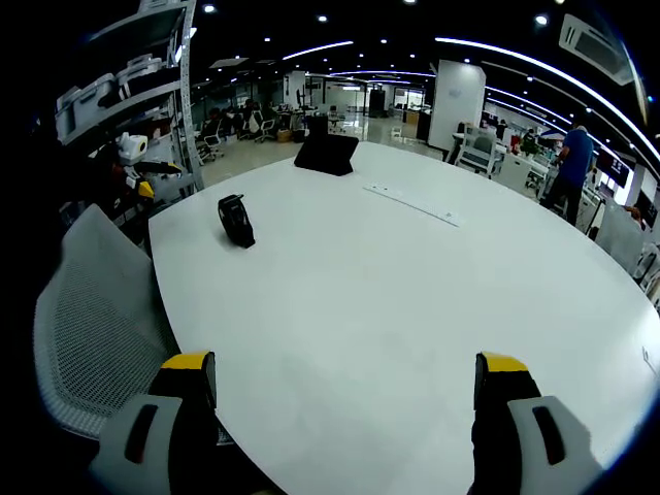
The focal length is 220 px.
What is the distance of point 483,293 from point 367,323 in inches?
8.53

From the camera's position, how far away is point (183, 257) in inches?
15.18

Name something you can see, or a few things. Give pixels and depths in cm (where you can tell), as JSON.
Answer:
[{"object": "grey mesh chair", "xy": [88, 330]}, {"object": "tape measure", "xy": [236, 219], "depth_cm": 38.1}]

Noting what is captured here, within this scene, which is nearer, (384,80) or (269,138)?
(269,138)

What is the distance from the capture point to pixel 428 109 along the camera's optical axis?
4688mm

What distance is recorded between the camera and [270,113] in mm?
4387

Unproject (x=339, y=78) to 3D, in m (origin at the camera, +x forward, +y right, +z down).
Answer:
(4.955, 0.052, -5.157)

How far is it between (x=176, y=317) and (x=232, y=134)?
588.7 centimetres

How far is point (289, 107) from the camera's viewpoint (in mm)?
4508

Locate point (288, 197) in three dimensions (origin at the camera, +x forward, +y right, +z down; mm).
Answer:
(575, -136, -153)

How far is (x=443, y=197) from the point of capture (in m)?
0.603

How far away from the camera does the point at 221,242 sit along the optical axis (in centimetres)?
42.1

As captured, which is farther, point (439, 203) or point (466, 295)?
point (439, 203)

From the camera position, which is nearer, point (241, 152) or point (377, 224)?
point (377, 224)

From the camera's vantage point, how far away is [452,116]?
419.0 centimetres

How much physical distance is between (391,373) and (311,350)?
10.3 centimetres

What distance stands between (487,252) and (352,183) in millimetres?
437

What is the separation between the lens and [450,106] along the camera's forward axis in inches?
161.00
